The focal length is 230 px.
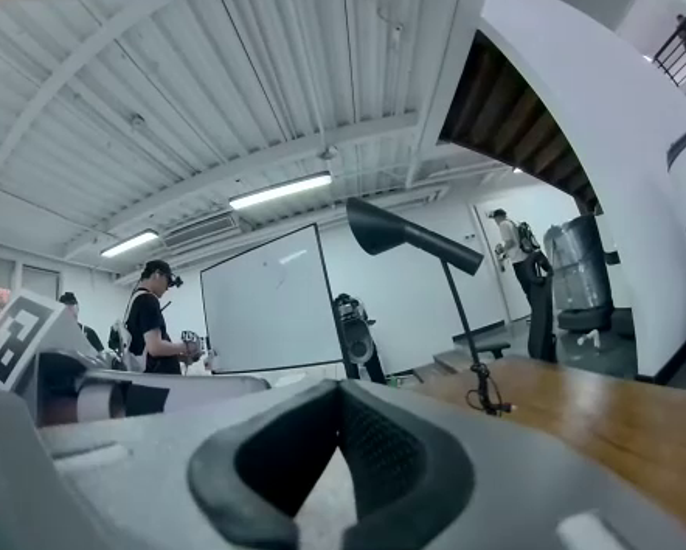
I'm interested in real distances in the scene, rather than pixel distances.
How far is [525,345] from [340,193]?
3319 millimetres

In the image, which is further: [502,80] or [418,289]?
[418,289]

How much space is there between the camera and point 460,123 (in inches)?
83.90

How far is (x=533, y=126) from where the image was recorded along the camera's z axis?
179.8 centimetres

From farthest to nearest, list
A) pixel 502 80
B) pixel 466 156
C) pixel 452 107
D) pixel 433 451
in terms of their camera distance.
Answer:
pixel 466 156
pixel 452 107
pixel 502 80
pixel 433 451

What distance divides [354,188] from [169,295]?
387.9cm

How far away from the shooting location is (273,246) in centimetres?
166.5

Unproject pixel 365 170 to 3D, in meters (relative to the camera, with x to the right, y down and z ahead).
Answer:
(0.312, -1.437, 3.026)

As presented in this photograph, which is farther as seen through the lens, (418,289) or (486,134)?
(418,289)

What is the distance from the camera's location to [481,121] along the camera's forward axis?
202.3 cm

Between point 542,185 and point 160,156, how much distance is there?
619.8cm

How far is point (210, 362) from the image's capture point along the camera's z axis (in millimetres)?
1713

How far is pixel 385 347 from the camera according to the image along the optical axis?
3.472 metres

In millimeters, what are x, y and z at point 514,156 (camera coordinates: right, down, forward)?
(2082, -1410, 2266)

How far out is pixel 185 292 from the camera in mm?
3792

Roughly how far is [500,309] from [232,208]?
14.401 ft

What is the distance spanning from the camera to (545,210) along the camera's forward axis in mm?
3608

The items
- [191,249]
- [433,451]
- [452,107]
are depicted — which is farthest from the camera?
[191,249]

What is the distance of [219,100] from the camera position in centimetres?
154.5

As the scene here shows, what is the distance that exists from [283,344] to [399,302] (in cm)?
239.3

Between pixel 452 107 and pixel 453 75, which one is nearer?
pixel 453 75

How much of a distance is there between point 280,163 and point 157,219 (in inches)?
85.80

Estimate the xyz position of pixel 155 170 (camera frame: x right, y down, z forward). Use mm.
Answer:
(-2058, -1132, 2017)
